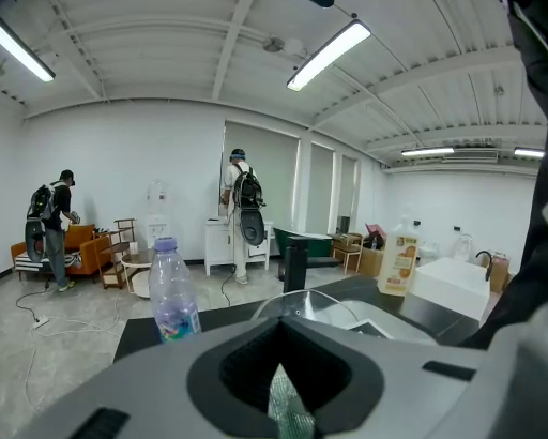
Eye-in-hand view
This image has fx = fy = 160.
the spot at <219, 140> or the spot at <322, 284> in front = the spot at <322, 284>
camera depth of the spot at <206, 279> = 2.00 meters
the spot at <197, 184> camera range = 2.46 meters
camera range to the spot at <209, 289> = 1.75 meters
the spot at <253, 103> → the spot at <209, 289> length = 2.99 meters
